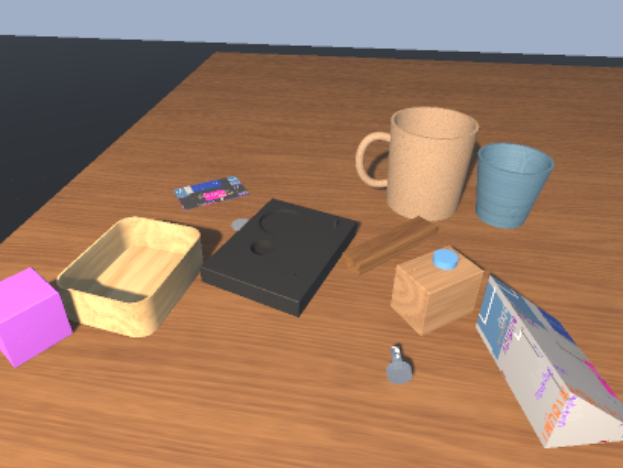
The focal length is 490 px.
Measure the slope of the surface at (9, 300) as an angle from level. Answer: About 0 degrees
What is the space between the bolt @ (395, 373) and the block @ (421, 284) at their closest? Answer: About 0.03 meters
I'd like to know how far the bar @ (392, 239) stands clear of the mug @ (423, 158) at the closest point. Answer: About 0.01 meters
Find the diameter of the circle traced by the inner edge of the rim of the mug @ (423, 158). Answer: About 0.09 meters
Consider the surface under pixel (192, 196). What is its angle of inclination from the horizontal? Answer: About 0 degrees
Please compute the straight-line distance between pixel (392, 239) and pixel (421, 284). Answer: About 0.12 meters
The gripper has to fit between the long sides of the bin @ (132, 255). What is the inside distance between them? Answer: About 0.09 meters
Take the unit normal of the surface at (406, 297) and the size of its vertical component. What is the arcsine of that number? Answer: About 0 degrees
